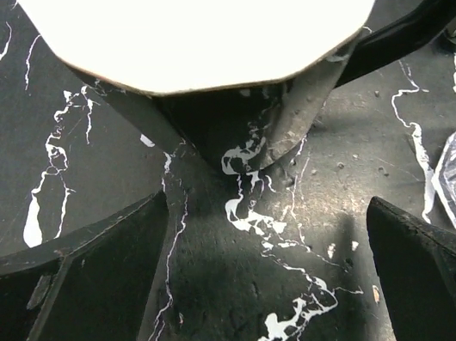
The lateral offset of the black mug at column 249, row 126 from the gripper fingertips is 3 mm left.
The black mug at column 249, row 126 sits 88 mm from the camera.
